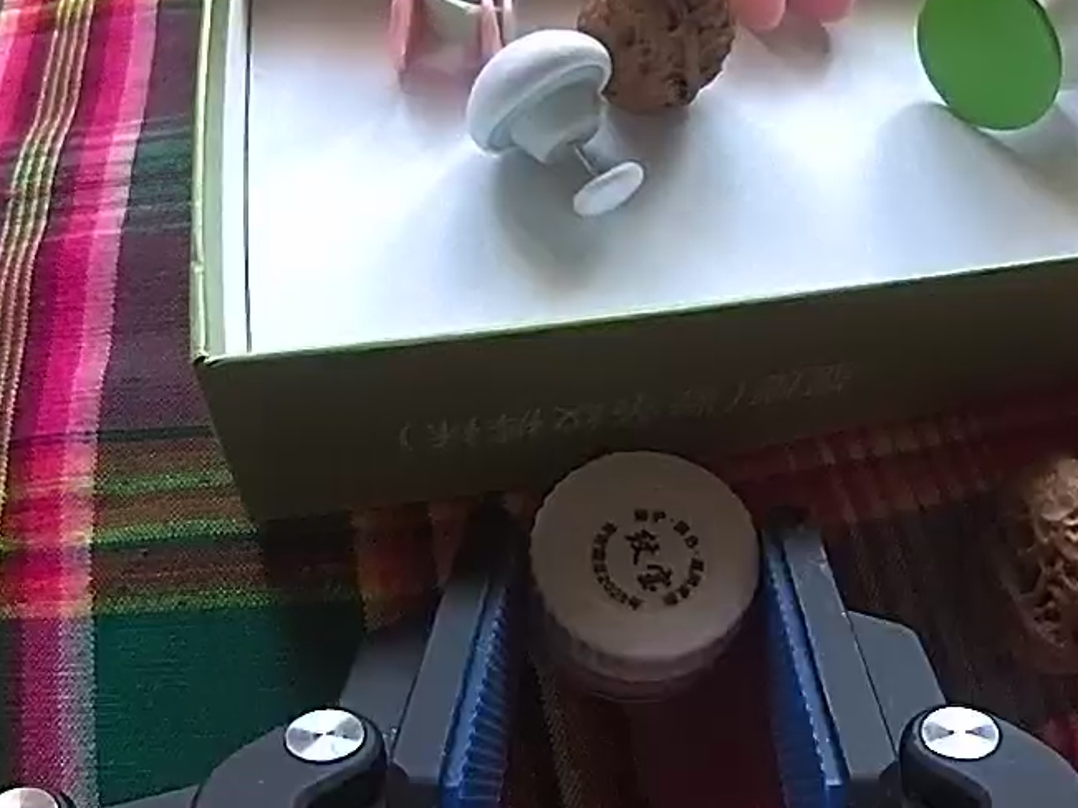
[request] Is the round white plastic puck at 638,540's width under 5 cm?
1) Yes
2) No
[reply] 1
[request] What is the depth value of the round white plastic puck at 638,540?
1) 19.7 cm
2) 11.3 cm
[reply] 2
